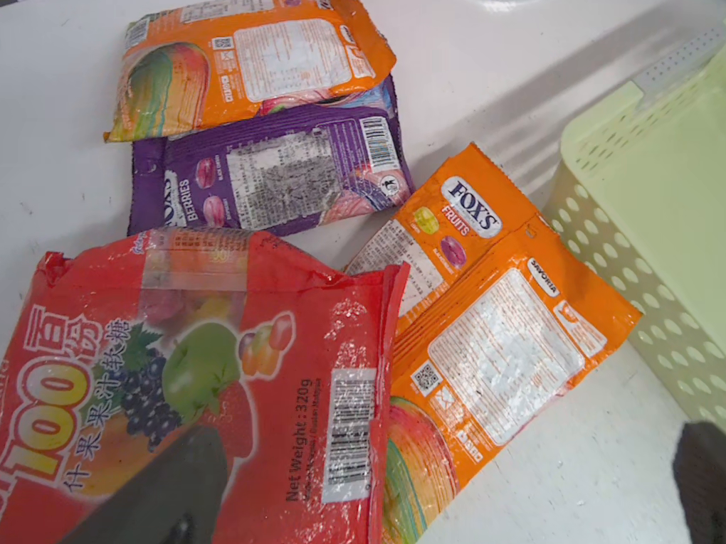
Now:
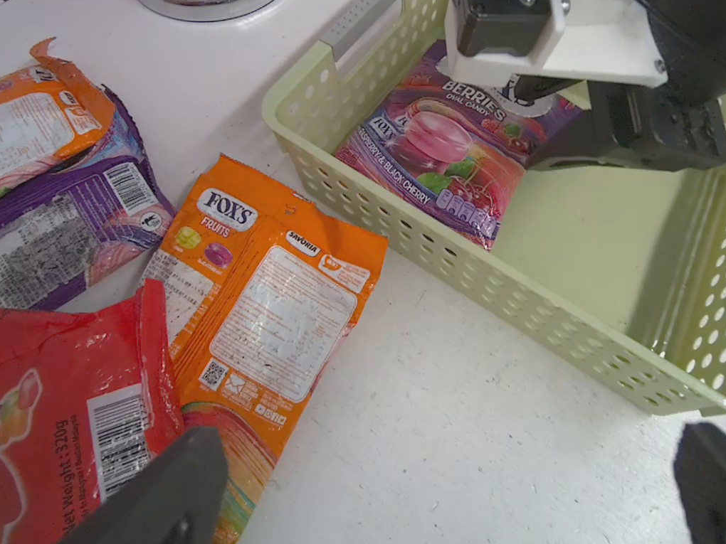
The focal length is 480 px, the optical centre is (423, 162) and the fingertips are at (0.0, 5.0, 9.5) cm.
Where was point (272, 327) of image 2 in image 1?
[492, 354]
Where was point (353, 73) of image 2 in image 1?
[637, 116]
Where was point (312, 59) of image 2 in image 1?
[621, 100]
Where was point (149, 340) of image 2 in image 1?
[390, 327]
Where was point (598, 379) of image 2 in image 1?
out of view
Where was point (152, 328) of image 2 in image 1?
[394, 313]
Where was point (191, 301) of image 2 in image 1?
[418, 289]
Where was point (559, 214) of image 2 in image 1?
out of view
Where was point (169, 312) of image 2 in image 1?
[401, 297]
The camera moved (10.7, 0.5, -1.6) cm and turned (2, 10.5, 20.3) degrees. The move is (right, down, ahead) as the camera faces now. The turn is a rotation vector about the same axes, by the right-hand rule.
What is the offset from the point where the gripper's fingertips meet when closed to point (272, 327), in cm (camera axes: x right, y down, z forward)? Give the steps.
Same point in image 1: (492, 354)
Lens distortion: small
With the camera's turn undone = (492, 354) rotated by (-2, -10.5, -20.3) degrees = (470, 349)
Shift in x = 470 − 272 = 198 px
Pixels from centre = 470 − 423 = 47 px
Depth = (focal length × move right − pixels from centre × move ahead) ÷ shift = (480 × 10.7 − 47 × (-1.6)) ÷ 198 = (5136 − (-75.2)) ÷ 198 = 5211.2 ÷ 198 = 26.3 cm
Right of the camera ≈ -8.4 cm
Down from the camera ≈ 8.6 cm
From the fingertips = (right, down, depth) − fingertips = (-8.4, 8.6, 26.3) − (0.0, 5.0, 9.5) = (-8.4, 3.6, 16.8) cm
Between the fingers? no
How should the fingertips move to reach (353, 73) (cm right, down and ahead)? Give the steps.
Same point in image 1: (637, 116)
Lens distortion: small
With the camera's turn undone = (637, 116) rotated by (-2, -10.5, -20.3) degrees = (515, 83)
Shift in x = 515 − 353 = 162 px
Pixels from centre = 515 − 423 = 92 px
Depth = (focal length × move right − pixels from centre × move ahead) ÷ shift = (480 × 10.7 − 92 × (-1.6)) ÷ 162 = (5136 − (-147.2)) ÷ 162 = 5283.2 ÷ 162 = 32.6 cm
Right of the camera ≈ -4.8 cm
Down from the camera ≈ -5.7 cm
From the fingertips = (right, down, depth) − fingertips = (-4.8, -5.7, 32.6) − (0.0, 5.0, 9.5) = (-4.8, -10.7, 23.1) cm
Between the fingers? no
